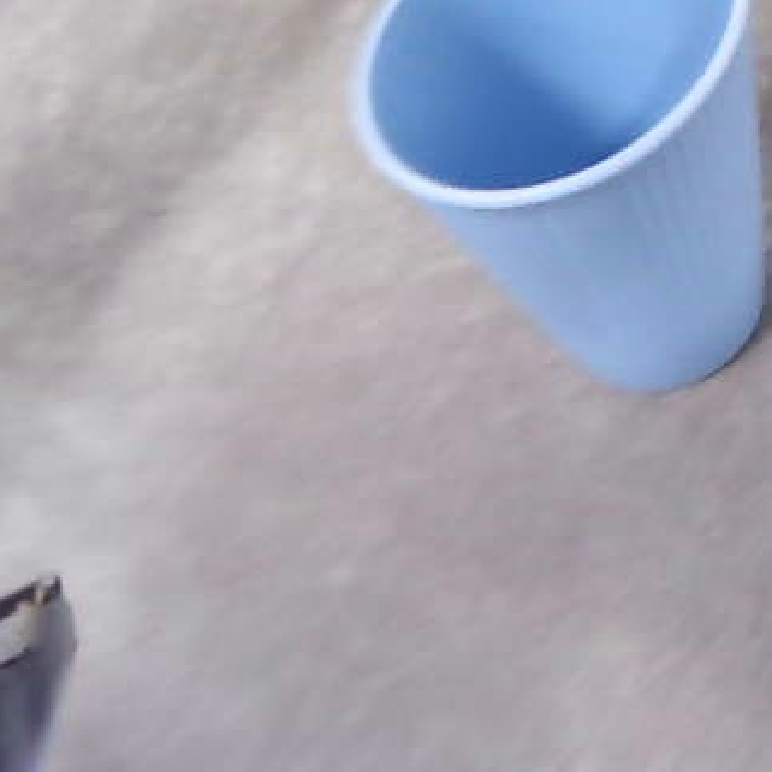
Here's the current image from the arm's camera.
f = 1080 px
Operator: If I wanted my jaws lined up with the blue ribbed cup at pixel (556, 78), how far would I slide sideways in millimeters? Answer in a sentence.
Robot: My estimate is 26 mm to the right.
Operator: Ignoring left-right and up-down, how far ahead of the fingers along the gripper's axis is the blue ribbed cup at pixel (556, 78) in millimeters? Tell me briefly.
Robot: Close to 171 mm.
Operator: I want to point straight at the blue ribbed cup at pixel (556, 78). In my camera view, up or down? Tell me briefly.
Robot: Direction: up.
